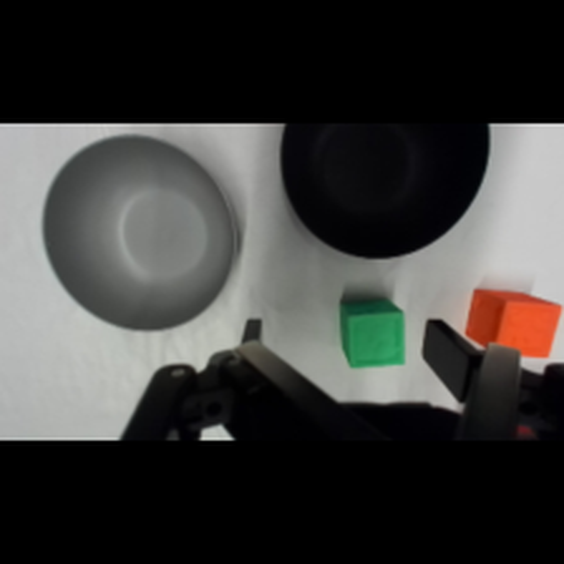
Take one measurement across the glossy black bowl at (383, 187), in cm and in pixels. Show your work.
Real size ≈ 16.1 cm
Edges: (288, 191), (477, 191)
Size in pixels = 477 − 288 = 189 px
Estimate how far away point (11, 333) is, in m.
0.357
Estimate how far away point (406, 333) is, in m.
0.350
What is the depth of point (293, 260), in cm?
33.5
